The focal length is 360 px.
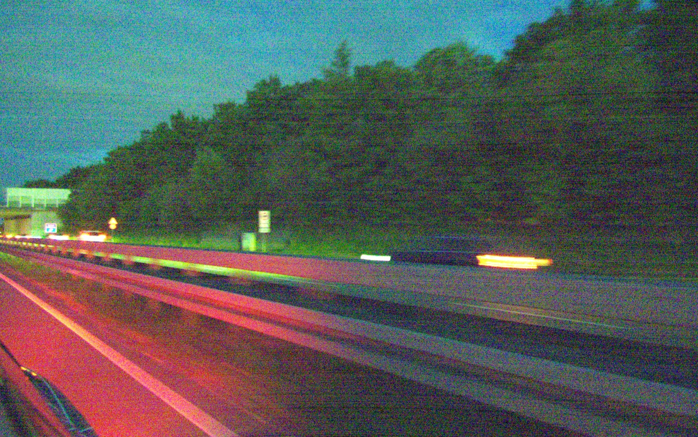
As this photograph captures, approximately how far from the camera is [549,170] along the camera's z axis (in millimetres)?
17270

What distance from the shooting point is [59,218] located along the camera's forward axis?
61.7 meters

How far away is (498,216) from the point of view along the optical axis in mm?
20458

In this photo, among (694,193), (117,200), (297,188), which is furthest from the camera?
(117,200)

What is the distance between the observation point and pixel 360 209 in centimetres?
2655

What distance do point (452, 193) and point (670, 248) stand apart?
9.56 metres

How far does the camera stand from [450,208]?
68.7ft

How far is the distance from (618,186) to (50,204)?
92969 millimetres

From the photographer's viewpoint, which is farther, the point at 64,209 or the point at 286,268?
the point at 64,209

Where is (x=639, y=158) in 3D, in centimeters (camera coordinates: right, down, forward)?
(1231, -237, 1509)

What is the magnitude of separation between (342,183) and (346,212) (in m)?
2.17

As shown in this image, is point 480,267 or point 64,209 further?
point 64,209

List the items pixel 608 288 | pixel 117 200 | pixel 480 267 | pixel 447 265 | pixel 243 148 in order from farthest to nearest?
pixel 117 200, pixel 243 148, pixel 608 288, pixel 447 265, pixel 480 267

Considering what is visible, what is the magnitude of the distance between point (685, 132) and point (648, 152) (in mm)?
2105

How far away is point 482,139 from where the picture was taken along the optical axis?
2094cm

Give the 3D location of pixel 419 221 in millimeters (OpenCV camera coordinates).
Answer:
(4800, 252, 22934)

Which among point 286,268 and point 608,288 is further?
point 286,268

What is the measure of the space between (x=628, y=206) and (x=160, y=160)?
197 ft

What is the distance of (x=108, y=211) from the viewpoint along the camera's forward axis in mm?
55914

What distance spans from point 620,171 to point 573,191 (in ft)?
7.88

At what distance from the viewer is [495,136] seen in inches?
823

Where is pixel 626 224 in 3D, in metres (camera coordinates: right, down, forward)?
(12.53, 0.29, 16.04)

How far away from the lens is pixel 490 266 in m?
8.76
